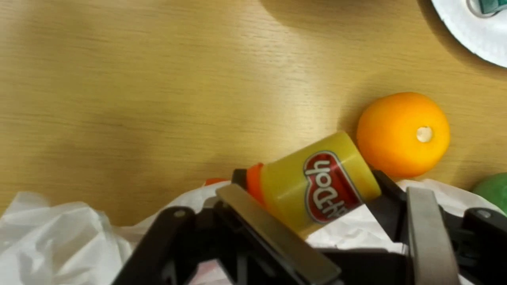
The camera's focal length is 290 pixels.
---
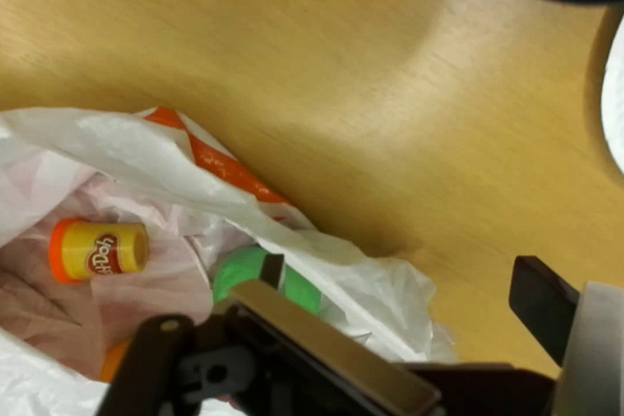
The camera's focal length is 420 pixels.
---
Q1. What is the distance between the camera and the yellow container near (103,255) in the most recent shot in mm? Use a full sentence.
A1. From the lens, the yellow container near (103,255) in the most recent shot is about 314 mm away.

